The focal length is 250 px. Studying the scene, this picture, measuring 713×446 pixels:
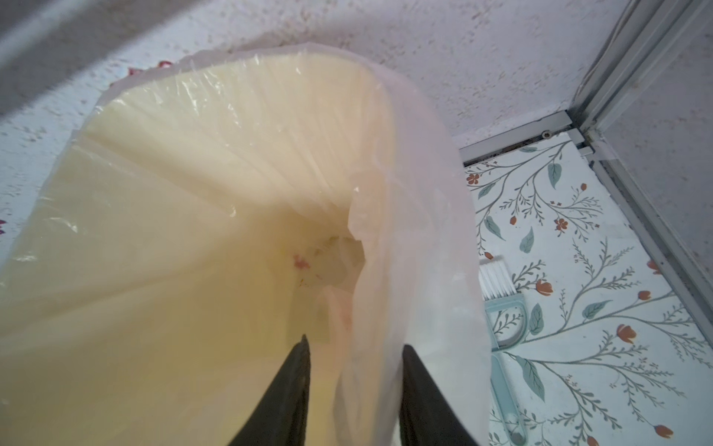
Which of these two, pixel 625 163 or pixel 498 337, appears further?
pixel 625 163

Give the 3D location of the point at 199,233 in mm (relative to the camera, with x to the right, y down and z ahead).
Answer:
(-138, 13, 222)

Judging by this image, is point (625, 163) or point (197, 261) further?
point (625, 163)

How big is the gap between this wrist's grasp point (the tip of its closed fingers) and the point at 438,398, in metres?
0.037

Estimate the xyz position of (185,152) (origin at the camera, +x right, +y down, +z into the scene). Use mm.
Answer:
(-127, -46, 188)

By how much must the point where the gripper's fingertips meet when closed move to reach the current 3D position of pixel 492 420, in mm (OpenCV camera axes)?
(144, 146, 163)

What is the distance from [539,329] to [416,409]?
0.924 feet

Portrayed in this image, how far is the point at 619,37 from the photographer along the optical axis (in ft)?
0.867

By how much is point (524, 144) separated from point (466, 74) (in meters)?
0.142

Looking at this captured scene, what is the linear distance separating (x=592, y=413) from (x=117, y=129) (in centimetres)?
45.3

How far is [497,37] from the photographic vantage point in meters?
0.247

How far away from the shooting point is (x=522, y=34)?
25.0cm

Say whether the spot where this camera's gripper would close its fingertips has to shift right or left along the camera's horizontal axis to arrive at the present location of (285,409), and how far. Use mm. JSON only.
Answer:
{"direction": "left", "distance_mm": 17}

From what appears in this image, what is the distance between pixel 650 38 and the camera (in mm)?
248

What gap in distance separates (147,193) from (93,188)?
2.9cm

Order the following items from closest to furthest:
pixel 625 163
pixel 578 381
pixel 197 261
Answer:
pixel 197 261 → pixel 578 381 → pixel 625 163

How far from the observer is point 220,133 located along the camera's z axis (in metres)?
0.180

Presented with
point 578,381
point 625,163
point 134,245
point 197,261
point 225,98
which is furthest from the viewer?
point 625,163

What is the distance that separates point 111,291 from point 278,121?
167mm

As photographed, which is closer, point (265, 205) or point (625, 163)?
point (265, 205)

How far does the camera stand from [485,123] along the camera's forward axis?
14.14 inches

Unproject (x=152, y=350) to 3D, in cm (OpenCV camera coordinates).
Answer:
(-15.5, 9.6, 19.1)

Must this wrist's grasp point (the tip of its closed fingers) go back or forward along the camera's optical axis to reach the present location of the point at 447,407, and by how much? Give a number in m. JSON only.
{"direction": "back", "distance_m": 0.030}

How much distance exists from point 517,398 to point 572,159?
10.67 inches

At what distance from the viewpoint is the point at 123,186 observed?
0.179 metres

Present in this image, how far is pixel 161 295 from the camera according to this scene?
204mm

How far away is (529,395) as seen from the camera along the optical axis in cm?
25.5
